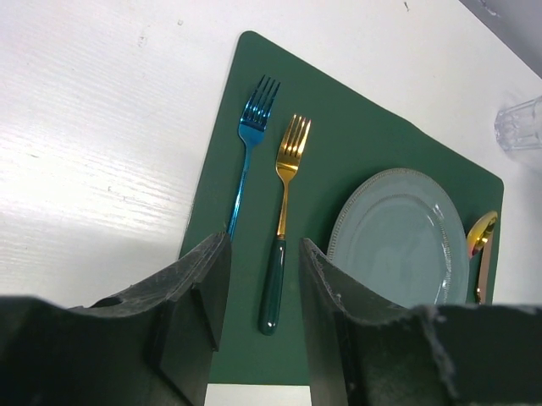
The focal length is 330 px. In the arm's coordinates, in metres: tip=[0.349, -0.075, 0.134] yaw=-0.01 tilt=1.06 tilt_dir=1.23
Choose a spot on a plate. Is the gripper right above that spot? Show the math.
Plate: at (394, 241)
Going straight down, the gripper lands at: (189, 237)
Error right in the picture ≈ 0.223 m
Error up in the picture ≈ -0.004 m
Picture right, in the arm's axes = (cos(yaw), sin(yaw)) = (cos(-0.01), sin(-0.01)) = (1.000, -0.010)
Picture up, in the arm's axes = (-sin(yaw), cos(yaw)) = (0.010, 1.000)
Move = error right × picture right + error up × picture up = 0.223 × (1.000, -0.010) + (-0.004) × (0.010, 1.000) = (0.223, -0.006) m
Goal = tip + move = (0.349, -0.075) + (0.223, -0.006) = (0.572, -0.081) m
Length of the move = √(0.223² + (-0.006)²) = 0.223 m
Lined up (within 0.02 m)? 0.223 ≥ 0.02, so no
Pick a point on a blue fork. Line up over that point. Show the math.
Blue fork: at (246, 161)
Going straight down, the gripper lands at: (189, 237)
Error right in the picture ≈ 0.045 m
Error up in the picture ≈ 0.063 m
Picture right, in the arm's axes = (cos(yaw), sin(yaw)) = (cos(-0.01), sin(-0.01)) = (1.000, -0.010)
Picture up, in the arm's axes = (-sin(yaw), cos(yaw)) = (0.010, 1.000)
Move = error right × picture right + error up × picture up = 0.045 × (1.000, -0.010) + 0.063 × (0.010, 1.000) = (0.046, 0.063) m
Goal = tip + move = (0.349, -0.075) + (0.046, 0.063) = (0.395, -0.012) m
Length of the move = √(0.046² + 0.063²) = 0.078 m
Lined up to begin with (within 0.02 m)? 0.078 ≥ 0.02, so no
